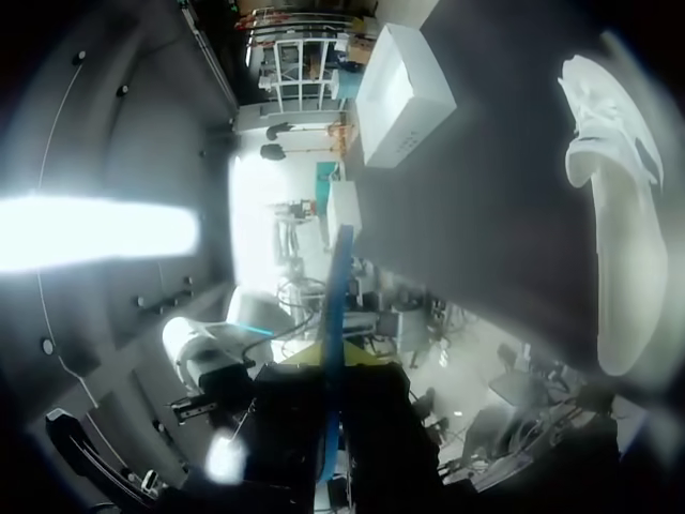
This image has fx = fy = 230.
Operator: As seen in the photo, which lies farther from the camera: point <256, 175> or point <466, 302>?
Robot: point <256, 175>
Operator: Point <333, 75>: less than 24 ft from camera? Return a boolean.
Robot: true
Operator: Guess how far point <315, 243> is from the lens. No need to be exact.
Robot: around 14 ft
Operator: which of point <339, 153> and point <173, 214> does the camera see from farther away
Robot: point <339, 153>
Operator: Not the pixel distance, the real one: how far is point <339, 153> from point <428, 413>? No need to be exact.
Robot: around 16 ft
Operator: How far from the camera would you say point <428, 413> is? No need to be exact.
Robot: around 6 ft
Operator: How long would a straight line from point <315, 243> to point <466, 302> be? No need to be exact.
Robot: around 13 ft
